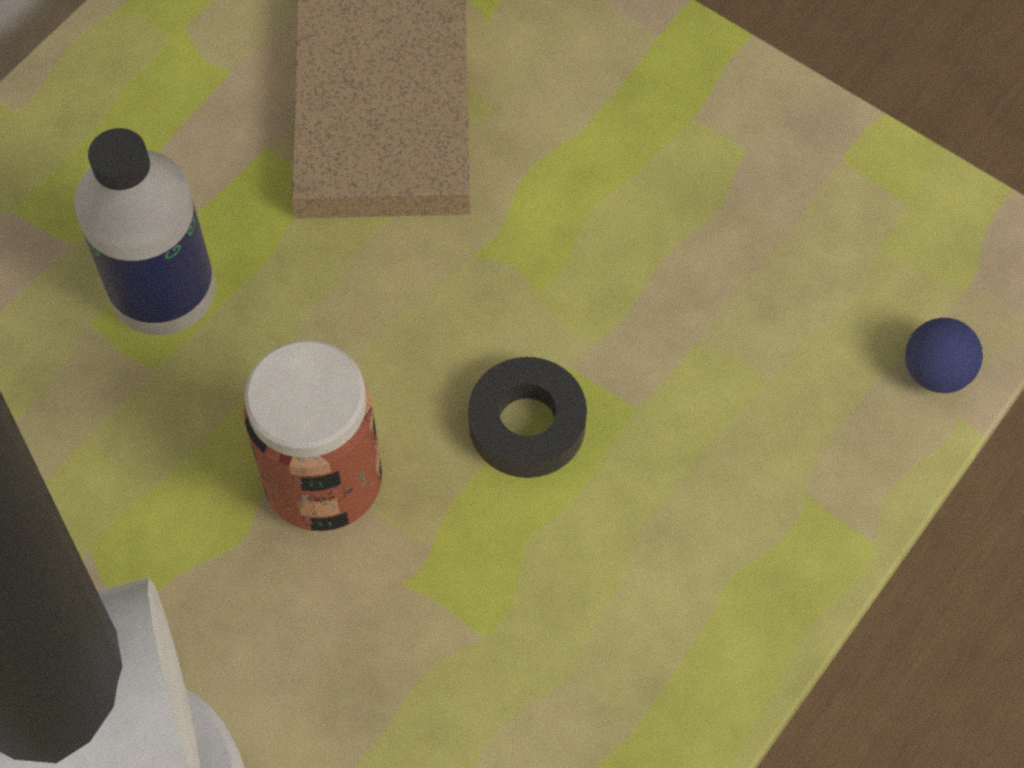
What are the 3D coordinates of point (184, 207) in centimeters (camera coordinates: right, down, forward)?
(-17.5, -9.4, 101.7)

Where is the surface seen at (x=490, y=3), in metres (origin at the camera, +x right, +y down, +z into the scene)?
(-0.014, -0.241, 1.203)

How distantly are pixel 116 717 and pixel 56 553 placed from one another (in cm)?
12.1

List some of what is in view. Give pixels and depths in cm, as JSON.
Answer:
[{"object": "jar", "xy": [313, 435], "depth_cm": 94.6}, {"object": "bottle", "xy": [144, 235], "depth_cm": 100.6}]

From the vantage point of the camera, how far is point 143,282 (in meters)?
1.04

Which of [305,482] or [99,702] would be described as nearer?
[99,702]

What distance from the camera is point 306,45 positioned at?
1158mm

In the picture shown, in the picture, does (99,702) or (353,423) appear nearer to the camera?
(99,702)

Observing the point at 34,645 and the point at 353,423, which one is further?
the point at 353,423

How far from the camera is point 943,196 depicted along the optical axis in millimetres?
1141

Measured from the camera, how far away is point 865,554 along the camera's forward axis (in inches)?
40.95

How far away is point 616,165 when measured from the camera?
3.773 feet

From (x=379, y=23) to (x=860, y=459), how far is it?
0.40 meters

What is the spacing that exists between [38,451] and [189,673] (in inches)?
6.28

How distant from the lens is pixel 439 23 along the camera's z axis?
1166mm

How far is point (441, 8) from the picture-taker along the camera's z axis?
3.842ft

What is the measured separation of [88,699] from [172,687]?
0.190 ft

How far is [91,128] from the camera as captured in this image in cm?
116.1
